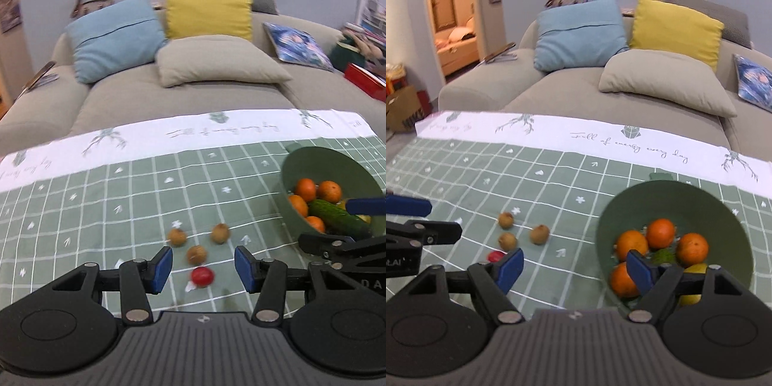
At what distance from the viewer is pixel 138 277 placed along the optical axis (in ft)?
0.283

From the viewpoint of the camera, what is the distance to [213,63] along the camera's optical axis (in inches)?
24.72

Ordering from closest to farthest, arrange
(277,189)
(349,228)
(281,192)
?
(349,228) → (281,192) → (277,189)

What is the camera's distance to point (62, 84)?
0.691 meters

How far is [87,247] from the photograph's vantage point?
1.030 feet

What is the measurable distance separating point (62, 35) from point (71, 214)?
1.095m

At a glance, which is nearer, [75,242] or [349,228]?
[349,228]

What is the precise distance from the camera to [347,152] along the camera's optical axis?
458mm

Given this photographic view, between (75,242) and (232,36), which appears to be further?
(232,36)

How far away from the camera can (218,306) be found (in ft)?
0.841

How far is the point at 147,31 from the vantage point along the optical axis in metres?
0.781

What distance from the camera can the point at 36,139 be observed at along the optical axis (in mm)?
536

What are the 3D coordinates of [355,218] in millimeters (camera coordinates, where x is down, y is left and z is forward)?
(32, -207, 228)

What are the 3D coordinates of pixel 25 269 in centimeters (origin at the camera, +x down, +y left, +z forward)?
(12.7, 28.9, 28.2)

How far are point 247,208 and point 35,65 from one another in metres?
1.550

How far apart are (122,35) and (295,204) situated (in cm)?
96.5

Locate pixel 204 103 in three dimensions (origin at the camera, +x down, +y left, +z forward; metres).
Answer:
(-0.254, -0.030, 0.594)

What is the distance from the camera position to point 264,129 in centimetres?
50.9

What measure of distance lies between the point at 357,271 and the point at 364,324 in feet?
0.212

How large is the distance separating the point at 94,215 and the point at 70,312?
1.071 ft

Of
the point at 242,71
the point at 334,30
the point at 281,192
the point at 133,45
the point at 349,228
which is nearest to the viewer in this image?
the point at 349,228

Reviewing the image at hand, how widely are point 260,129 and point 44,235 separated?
52.0 cm

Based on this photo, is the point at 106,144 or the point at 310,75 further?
the point at 310,75
